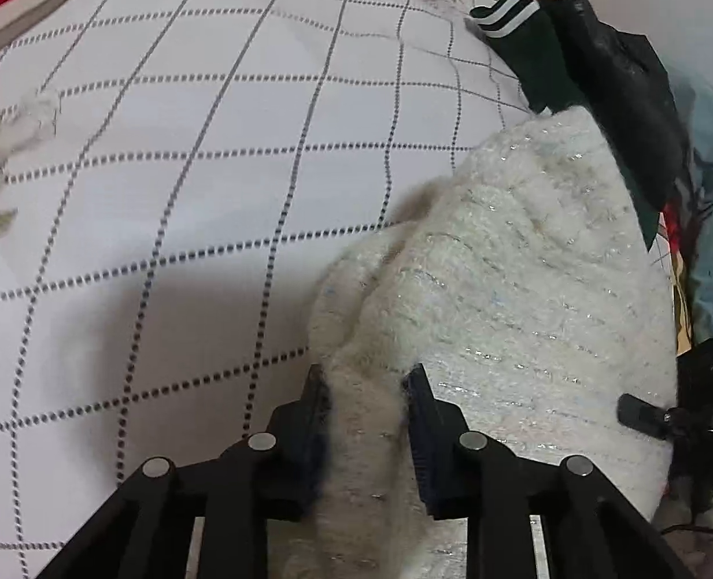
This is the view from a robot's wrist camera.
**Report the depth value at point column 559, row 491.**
Depth: 2.4 inches.

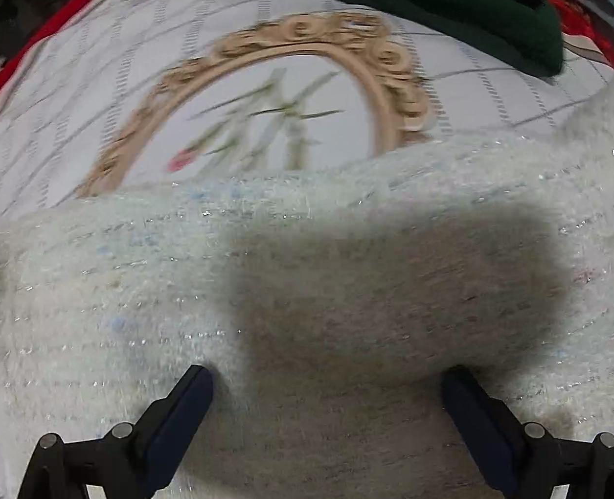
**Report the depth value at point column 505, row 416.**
Depth: 2.4 inches.

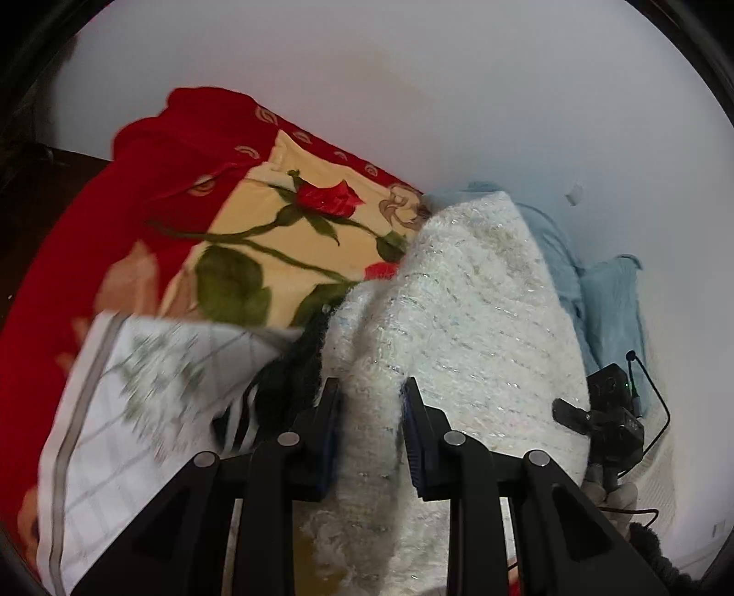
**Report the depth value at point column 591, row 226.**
Depth: 32.6 inches.

